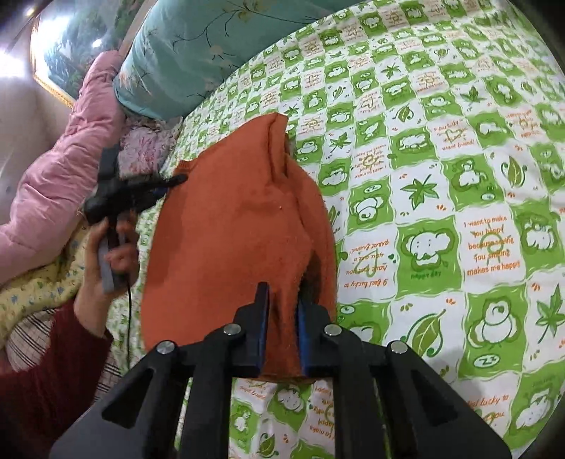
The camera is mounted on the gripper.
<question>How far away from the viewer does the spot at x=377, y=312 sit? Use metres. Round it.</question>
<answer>0.11m</answer>
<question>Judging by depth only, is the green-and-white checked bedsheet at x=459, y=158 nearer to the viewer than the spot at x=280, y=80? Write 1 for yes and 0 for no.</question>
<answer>1</answer>
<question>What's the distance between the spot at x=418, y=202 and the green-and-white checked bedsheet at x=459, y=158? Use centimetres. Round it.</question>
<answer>5cm</answer>
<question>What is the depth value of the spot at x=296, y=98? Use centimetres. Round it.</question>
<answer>29cm</answer>
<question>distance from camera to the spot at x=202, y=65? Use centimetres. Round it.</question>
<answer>39cm</answer>
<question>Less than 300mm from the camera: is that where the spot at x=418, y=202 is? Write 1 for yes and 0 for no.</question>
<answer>1</answer>
